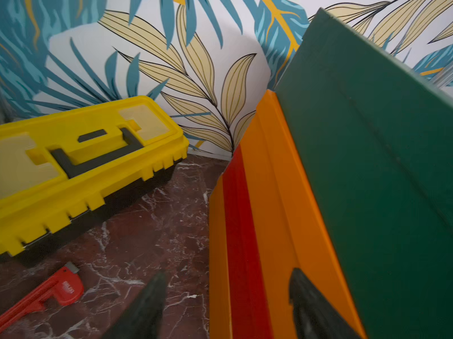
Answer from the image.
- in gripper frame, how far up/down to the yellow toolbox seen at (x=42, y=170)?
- Down: 1.5 in.
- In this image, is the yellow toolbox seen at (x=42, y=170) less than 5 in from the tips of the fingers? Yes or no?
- No.
